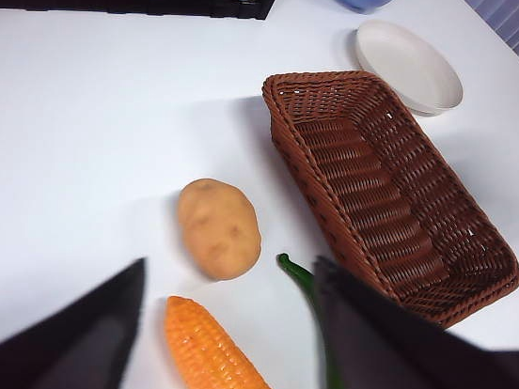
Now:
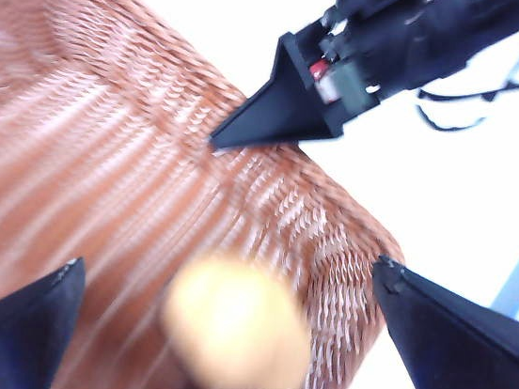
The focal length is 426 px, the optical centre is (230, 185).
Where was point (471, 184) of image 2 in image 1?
out of view
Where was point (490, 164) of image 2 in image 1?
out of view
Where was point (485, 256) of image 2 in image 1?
out of view
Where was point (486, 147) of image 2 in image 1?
out of view
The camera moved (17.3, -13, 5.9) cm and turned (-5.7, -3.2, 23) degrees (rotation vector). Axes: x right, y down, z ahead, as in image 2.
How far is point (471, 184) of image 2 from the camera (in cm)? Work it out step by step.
In image 1: out of view, so can't triangulate
Estimated depth ≈ 45.9 cm
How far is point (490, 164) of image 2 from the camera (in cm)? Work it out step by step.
In image 1: out of view, so can't triangulate
Estimated depth ≈ 47.5 cm
